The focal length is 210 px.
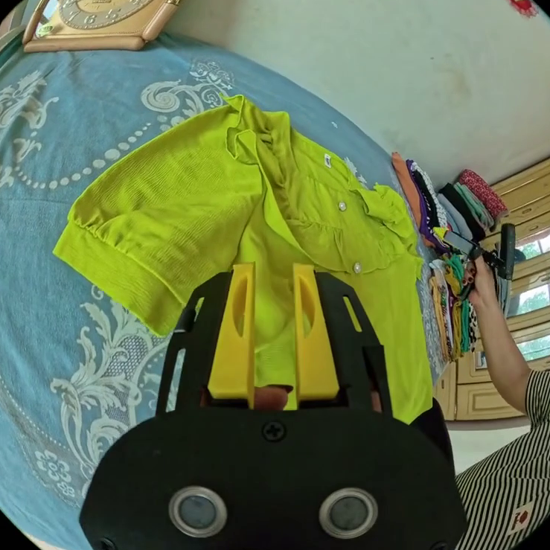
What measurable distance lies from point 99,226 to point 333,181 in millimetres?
482

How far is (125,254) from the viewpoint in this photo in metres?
0.16

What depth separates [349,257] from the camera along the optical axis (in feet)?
1.41

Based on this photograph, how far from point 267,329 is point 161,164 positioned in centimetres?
26.4

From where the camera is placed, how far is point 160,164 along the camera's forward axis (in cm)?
24.3

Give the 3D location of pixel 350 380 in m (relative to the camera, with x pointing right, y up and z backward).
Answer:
(0.026, -0.036, -0.064)

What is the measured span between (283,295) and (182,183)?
0.708ft

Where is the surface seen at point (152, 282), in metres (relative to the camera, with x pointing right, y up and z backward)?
(-0.103, -0.006, -0.159)

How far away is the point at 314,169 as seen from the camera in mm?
442

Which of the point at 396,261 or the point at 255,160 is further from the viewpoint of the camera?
the point at 396,261

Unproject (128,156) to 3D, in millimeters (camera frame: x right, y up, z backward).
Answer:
(-187, 151, -202)

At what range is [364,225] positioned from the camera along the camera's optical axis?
503mm

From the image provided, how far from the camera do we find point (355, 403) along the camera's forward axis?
0.06 metres

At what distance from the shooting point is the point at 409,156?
0.97 meters

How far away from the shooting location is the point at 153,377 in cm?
18.8

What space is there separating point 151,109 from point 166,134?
104 millimetres

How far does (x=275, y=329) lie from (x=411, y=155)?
4.351 feet

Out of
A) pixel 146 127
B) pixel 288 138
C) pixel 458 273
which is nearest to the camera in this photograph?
pixel 146 127

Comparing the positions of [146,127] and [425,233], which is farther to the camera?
[425,233]

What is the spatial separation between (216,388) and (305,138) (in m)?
0.55

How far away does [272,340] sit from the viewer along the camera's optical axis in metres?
0.24

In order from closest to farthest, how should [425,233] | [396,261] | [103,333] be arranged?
[103,333] < [396,261] < [425,233]

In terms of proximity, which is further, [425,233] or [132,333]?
[425,233]
